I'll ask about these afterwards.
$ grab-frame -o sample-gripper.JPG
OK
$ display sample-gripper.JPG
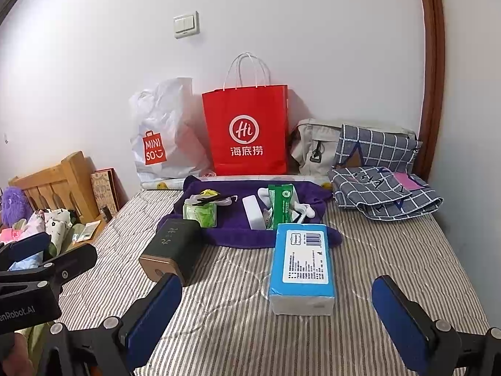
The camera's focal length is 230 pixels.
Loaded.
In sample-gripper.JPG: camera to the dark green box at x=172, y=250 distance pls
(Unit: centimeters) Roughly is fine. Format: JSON {"value_cm": 35}
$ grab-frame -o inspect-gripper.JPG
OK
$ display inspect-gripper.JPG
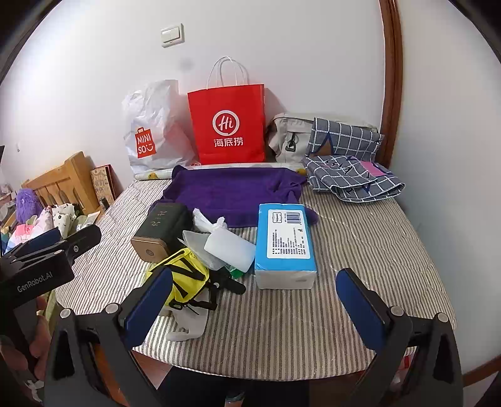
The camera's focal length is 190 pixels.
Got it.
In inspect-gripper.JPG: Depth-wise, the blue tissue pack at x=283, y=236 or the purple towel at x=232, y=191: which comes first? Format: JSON {"value": "blue tissue pack"}
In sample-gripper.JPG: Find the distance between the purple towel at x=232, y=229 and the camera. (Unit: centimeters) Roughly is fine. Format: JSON {"value_cm": 43}
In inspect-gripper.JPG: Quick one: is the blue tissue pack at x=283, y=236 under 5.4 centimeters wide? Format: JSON {"value": false}
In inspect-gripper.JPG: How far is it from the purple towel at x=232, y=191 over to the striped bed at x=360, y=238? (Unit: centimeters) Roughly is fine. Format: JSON {"value_cm": 35}
